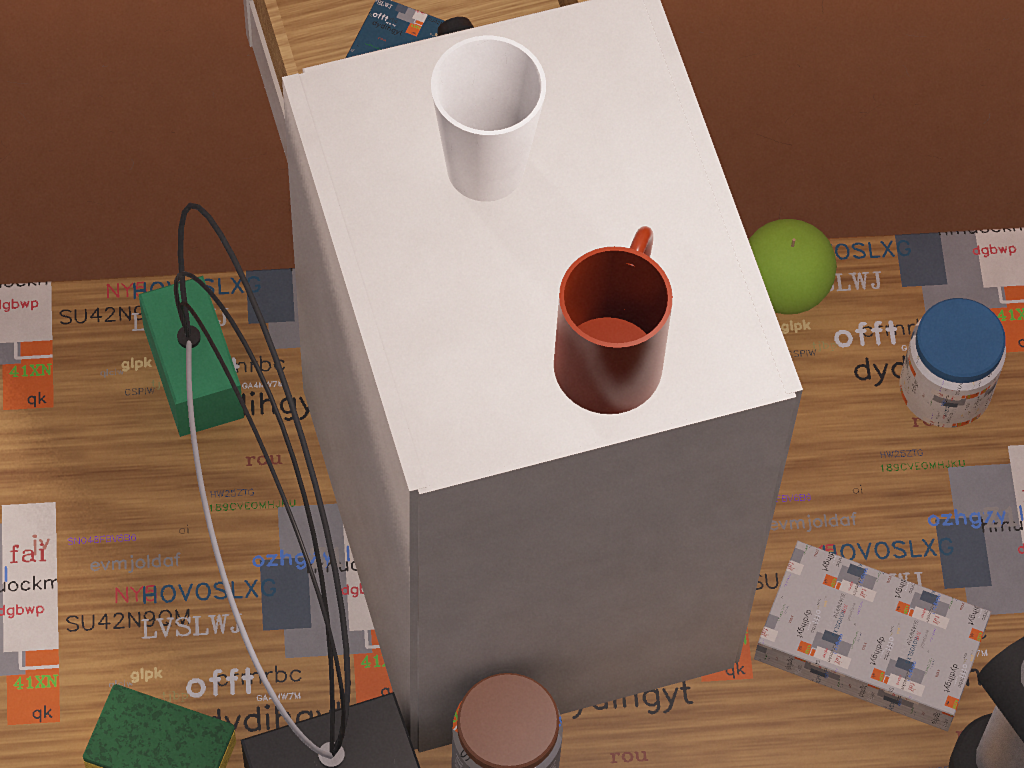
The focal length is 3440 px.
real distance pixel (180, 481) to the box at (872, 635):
0.56 meters
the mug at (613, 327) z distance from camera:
2.25 meters
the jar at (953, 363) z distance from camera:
2.69 meters
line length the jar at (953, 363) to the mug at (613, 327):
0.52 meters
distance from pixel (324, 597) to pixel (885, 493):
0.51 meters
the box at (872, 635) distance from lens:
2.65 meters
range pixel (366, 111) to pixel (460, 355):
0.19 meters
